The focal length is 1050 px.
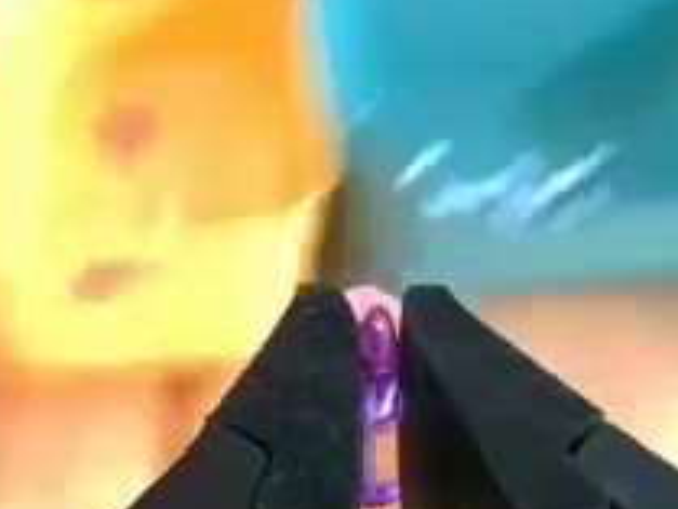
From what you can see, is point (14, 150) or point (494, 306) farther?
point (14, 150)

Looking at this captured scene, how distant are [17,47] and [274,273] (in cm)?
19.2

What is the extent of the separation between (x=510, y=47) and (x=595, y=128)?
0.05 metres

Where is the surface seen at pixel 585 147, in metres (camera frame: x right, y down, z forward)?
(0.108, -0.048, 0.466)

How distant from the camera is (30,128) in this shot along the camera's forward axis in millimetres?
463

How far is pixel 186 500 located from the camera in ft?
0.21

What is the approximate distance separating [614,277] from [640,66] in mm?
129

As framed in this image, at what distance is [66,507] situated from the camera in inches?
13.48

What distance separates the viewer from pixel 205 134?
0.47 metres

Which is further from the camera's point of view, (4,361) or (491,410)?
(4,361)

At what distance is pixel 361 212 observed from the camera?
38.0cm

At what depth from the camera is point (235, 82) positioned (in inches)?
19.22

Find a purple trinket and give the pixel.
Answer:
(374, 390)

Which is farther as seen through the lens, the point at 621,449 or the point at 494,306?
the point at 494,306

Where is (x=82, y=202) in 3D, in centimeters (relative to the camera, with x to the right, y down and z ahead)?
(-10.8, -2.2, 43.7)

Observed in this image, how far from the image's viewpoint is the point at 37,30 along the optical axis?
463 mm

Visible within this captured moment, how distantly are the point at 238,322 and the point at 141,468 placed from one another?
0.188 ft

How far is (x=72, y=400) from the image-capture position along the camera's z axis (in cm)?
37.1
